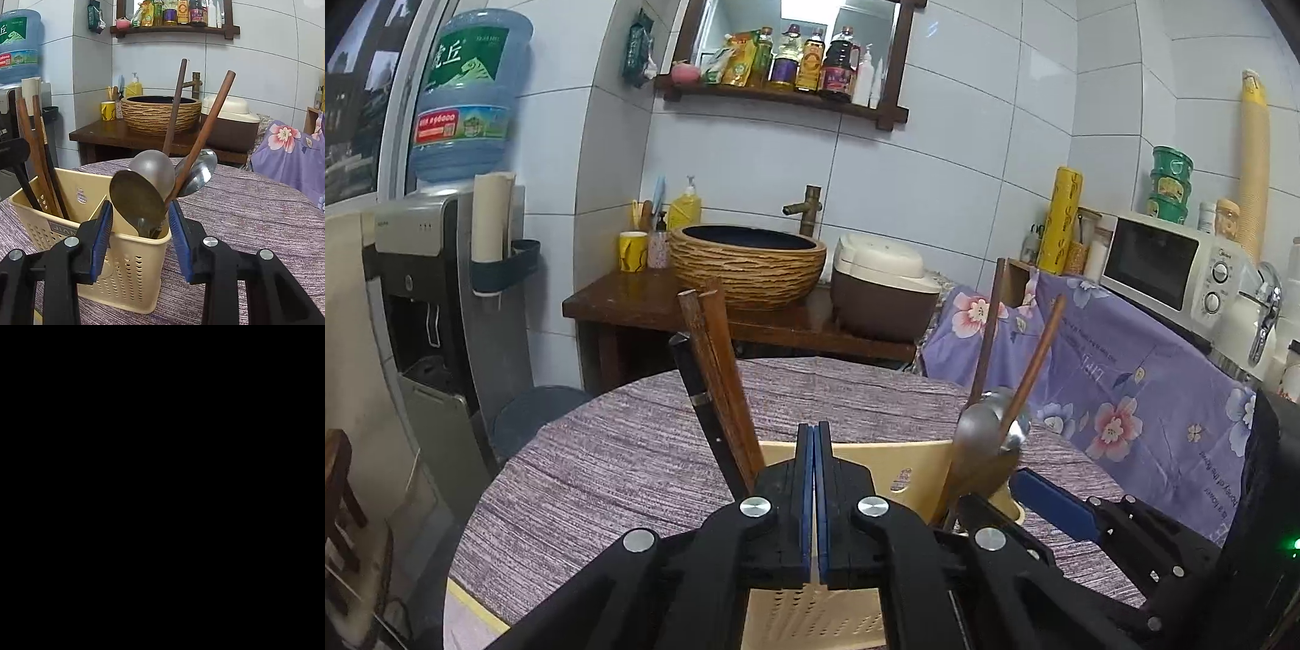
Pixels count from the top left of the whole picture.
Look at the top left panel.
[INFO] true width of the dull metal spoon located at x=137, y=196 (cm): 4.8
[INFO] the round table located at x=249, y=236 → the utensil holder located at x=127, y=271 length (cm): 25.5
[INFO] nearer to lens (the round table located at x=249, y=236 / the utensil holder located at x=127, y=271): utensil holder
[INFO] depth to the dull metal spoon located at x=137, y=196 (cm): 13.0
